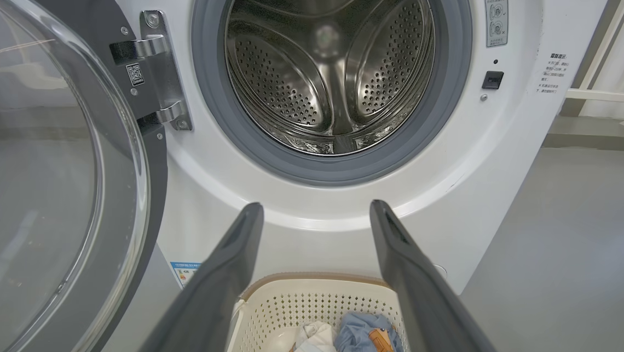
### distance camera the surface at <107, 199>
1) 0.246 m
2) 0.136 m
1

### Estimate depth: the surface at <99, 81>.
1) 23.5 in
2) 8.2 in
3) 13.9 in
2

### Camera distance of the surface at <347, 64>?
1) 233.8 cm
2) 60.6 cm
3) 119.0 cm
2

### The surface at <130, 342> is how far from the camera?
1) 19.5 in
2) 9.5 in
1

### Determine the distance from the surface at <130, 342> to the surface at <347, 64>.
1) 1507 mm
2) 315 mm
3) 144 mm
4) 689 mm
4

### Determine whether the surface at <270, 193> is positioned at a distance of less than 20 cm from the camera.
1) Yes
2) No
2

